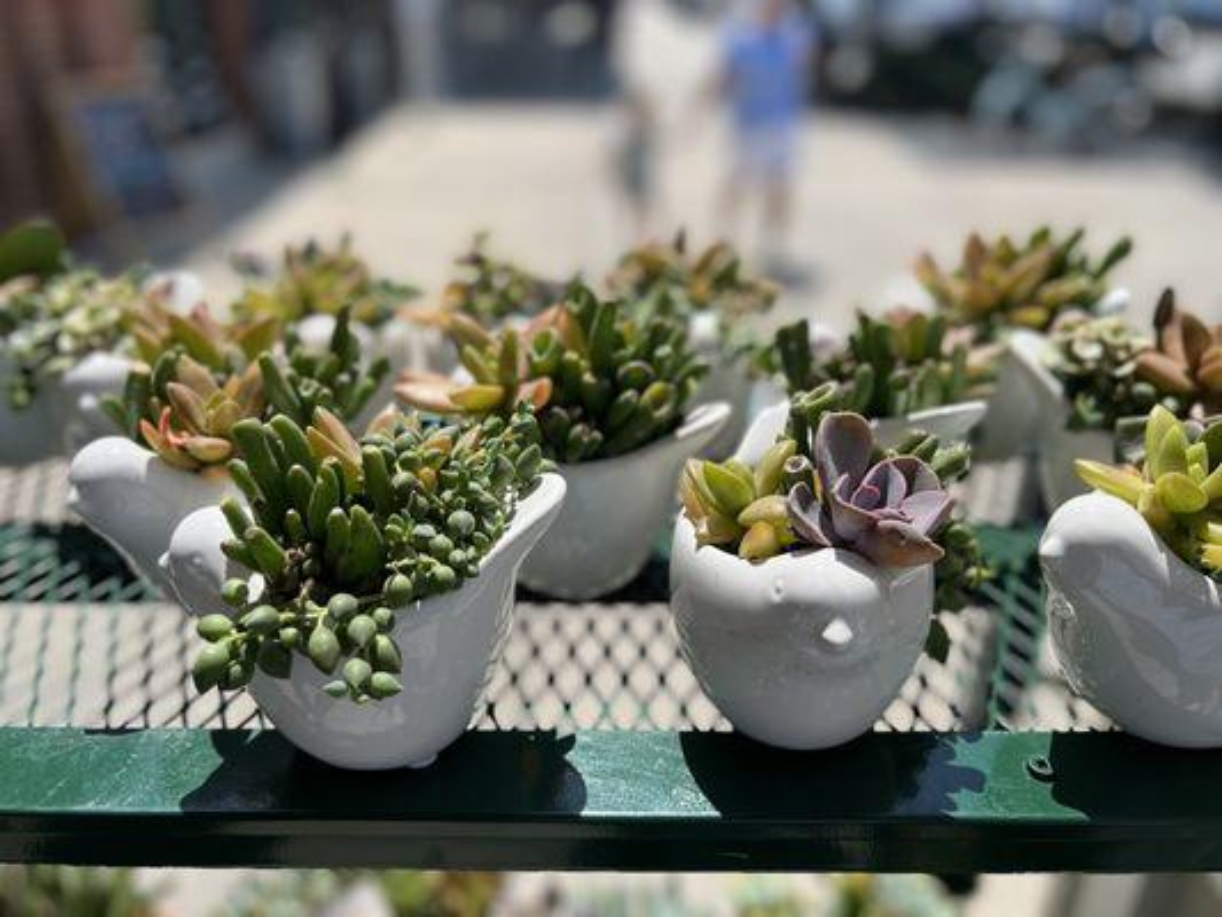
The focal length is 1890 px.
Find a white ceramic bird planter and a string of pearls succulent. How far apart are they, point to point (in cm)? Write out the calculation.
White ceramic bird planter: pixel (423, 640), depth ≈ 62.5 cm
String of pearls succulent: pixel (356, 539), depth ≈ 60.9 cm
Gap across the image ≈ 3.9 cm
Depth gap = 62.5 − 60.9 = 1.6 cm
Straight-line distance = √(gap across the image² + depth gap²) = √(3.9² + 1.6²) = 4.2 cm
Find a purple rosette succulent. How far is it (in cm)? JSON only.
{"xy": [870, 498], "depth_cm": 63.4}
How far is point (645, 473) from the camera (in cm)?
74.8
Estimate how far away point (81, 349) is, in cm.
82.6
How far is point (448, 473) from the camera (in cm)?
63.3
